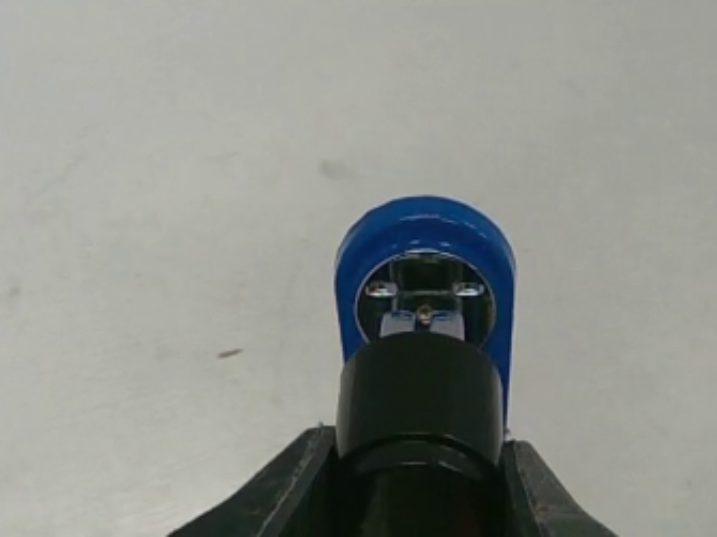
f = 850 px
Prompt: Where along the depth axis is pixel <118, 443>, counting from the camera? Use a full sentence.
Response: Measured from the camera, pixel <118, 443> is 46.0 cm away.

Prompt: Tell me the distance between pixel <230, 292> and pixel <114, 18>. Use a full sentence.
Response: From pixel <230, 292> to pixel <114, 18> it is 19.5 cm.

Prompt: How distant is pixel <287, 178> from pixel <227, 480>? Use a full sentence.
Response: distance from pixel <227, 480> to pixel <287, 178> is roughly 18.2 cm

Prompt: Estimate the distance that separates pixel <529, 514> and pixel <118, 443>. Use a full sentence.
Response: Pixel <529, 514> and pixel <118, 443> sit about 39.3 cm from each other.

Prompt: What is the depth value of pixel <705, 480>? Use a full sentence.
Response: Measured from the camera, pixel <705, 480> is 46.1 cm away.

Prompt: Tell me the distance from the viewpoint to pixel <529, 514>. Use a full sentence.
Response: Measured from the camera, pixel <529, 514> is 10.3 cm away.

